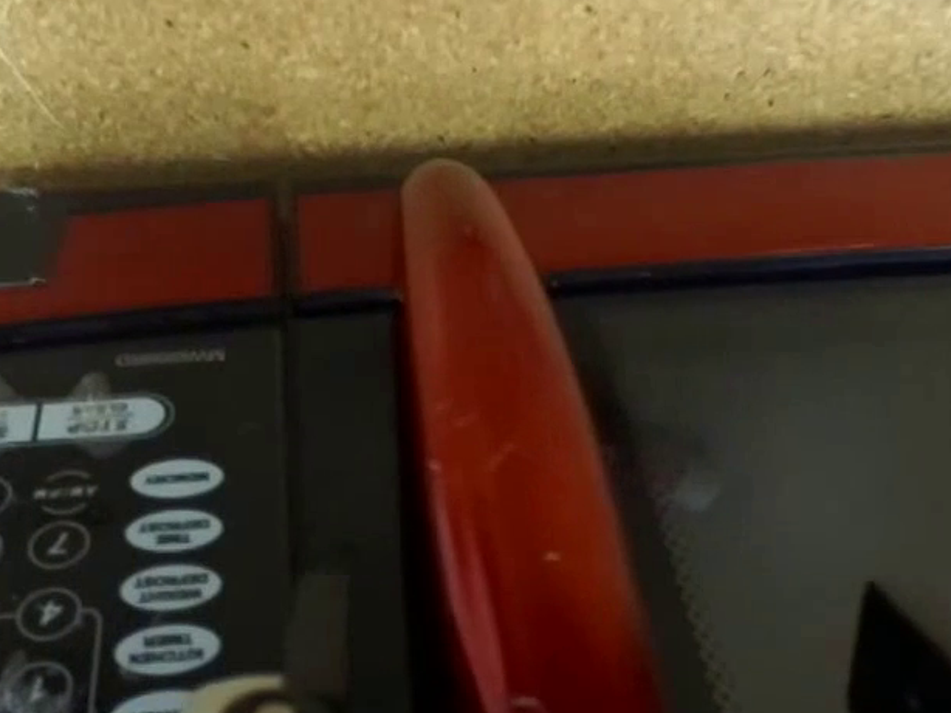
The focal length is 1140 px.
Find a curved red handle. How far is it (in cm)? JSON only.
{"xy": [521, 506], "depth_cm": 15.6}
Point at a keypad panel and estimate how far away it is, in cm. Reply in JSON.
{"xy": [33, 599], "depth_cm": 19.6}
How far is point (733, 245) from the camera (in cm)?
25.9
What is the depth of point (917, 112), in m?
0.310
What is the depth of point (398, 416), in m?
0.224
